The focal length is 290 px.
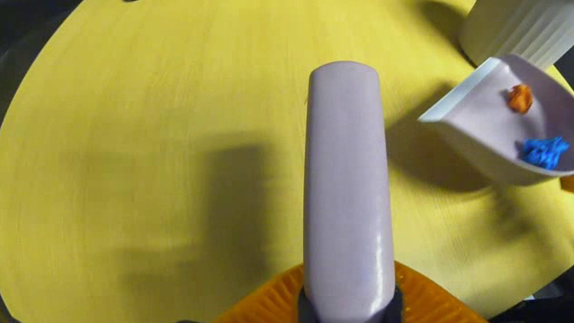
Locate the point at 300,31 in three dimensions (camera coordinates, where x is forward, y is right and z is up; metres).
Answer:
(0.418, 0.015, 0.235)

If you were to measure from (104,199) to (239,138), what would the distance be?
0.176 meters

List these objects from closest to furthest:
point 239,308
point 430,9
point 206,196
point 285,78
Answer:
point 239,308 → point 206,196 → point 285,78 → point 430,9

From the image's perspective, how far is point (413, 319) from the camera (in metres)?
0.084

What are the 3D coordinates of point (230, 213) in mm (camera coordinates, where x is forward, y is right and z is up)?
(278, -57, -58)

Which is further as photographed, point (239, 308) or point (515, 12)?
point (515, 12)

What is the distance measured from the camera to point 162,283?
0.237 m

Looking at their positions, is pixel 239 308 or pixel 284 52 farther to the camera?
pixel 284 52

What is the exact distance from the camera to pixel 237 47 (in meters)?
0.387

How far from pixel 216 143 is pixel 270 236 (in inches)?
5.02

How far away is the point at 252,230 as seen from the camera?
0.272 meters

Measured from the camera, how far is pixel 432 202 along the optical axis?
0.299 m

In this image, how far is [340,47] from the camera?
0.407m

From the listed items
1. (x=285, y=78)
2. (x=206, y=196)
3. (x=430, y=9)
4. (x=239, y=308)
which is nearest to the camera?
(x=239, y=308)

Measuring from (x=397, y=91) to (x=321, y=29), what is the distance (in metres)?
0.177

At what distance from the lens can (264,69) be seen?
14.56 inches

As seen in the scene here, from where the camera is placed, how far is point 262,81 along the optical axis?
35.9cm

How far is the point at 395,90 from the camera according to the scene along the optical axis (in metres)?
0.376

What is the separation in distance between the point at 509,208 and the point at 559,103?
174mm

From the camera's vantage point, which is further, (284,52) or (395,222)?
(284,52)

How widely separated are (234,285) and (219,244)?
0.047 metres

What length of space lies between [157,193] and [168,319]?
14.4 cm

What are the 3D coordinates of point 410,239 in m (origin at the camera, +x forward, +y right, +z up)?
(0.276, 0.126, -0.097)
